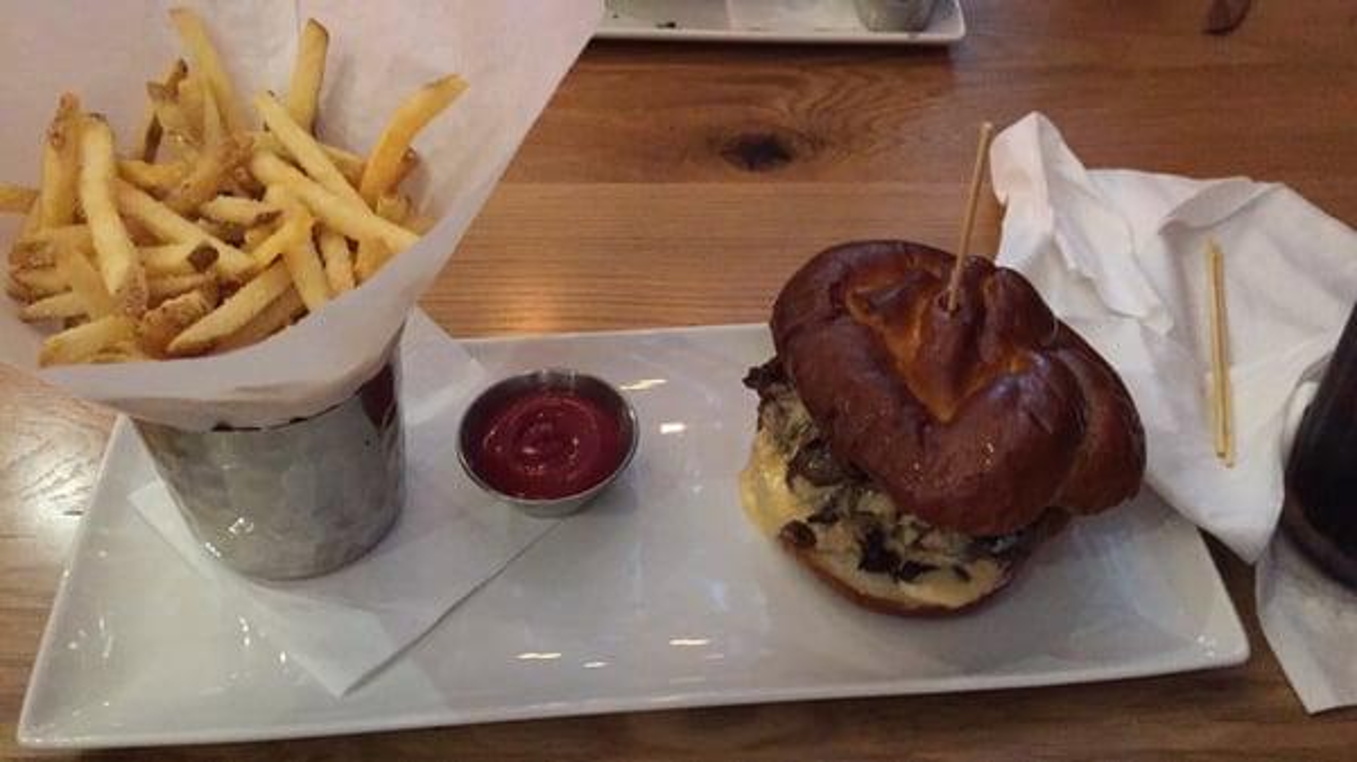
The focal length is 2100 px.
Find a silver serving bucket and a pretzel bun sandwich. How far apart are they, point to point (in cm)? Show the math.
Silver serving bucket: pixel (290, 485), depth ≈ 61.0 cm
Pretzel bun sandwich: pixel (930, 428), depth ≈ 60.0 cm
Gap in the image plane ≈ 18.6 cm
Depth gap = 61.0 − 60.0 = 1.0 cm
Distance = √(gap in the image plane² + depth gap²) = √(18.6² + 1.0²) = 18.6 cm
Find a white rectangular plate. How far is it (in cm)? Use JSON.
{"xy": [607, 598], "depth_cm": 63.9}
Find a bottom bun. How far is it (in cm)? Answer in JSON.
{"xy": [846, 564], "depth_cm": 62.7}
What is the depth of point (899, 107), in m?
0.824
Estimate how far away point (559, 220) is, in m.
0.764
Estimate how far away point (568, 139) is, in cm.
79.7
